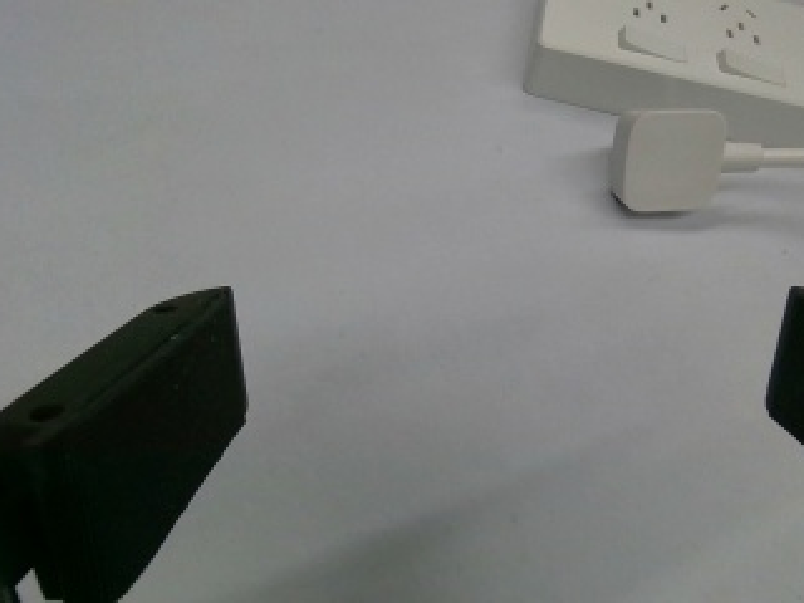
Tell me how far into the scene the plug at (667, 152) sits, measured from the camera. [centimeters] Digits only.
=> 19.3
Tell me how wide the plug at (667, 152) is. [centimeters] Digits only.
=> 3.9
